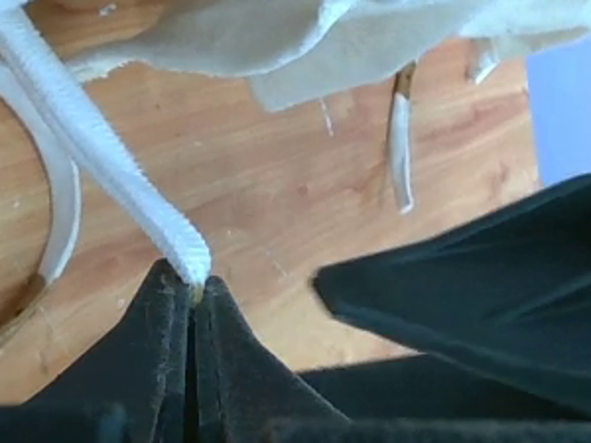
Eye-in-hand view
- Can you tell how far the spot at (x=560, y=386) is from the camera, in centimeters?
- Somewhere near 15.8 cm.
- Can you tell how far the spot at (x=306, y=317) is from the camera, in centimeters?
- Somewhere near 37.5 cm.
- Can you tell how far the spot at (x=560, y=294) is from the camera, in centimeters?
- Somewhere near 16.9 cm.
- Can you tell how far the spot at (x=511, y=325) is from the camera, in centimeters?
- Somewhere near 16.4 cm.
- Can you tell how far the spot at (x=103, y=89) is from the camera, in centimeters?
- Somewhere near 26.2 cm.
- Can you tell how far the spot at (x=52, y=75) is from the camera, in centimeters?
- Somewhere near 13.5 cm.
